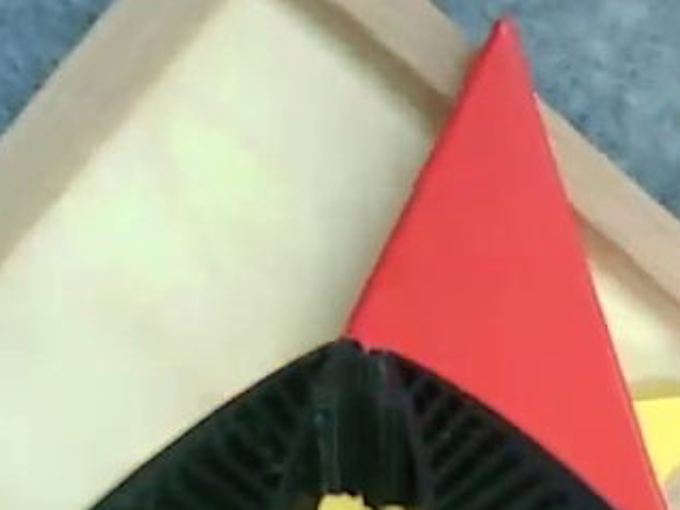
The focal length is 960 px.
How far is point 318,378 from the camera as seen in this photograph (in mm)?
116

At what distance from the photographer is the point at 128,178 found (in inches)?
6.07

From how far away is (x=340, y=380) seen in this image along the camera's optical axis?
0.12 meters

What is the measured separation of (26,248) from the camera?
15.6 cm

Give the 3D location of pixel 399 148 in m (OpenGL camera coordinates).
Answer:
(0.009, 0.017, -0.152)

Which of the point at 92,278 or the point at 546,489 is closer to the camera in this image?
the point at 546,489

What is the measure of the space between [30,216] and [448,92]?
0.219ft

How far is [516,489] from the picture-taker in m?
0.10

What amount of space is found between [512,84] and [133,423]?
80 millimetres

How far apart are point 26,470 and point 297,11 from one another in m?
0.08

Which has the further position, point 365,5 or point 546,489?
point 365,5

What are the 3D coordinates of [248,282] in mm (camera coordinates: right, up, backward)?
(-14, -4, -156)

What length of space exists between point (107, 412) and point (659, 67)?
104 mm

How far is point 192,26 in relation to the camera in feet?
0.49

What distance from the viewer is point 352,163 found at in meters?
0.15

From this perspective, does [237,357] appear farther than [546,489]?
Yes

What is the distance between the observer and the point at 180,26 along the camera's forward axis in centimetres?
14.6

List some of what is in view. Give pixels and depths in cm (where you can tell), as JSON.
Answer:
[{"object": "square wooden tray", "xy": [9, 171], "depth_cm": 14.9}, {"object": "red triangle", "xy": [499, 252]}]
